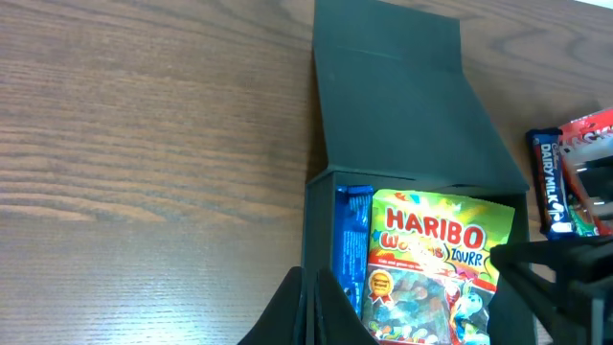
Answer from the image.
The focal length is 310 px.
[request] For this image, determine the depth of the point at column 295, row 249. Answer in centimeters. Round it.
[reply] Roughly 31 cm.
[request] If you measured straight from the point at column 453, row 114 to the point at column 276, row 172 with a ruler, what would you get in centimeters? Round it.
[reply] Best guess: 20 cm.
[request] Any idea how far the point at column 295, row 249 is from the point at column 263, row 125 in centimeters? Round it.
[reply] About 13 cm.
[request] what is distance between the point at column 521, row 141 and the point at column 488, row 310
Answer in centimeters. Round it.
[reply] Roughly 22 cm in a straight line.
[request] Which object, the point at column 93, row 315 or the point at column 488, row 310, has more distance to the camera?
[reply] The point at column 488, row 310 is farther.
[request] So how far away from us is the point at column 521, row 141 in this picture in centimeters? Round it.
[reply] Approximately 41 cm.
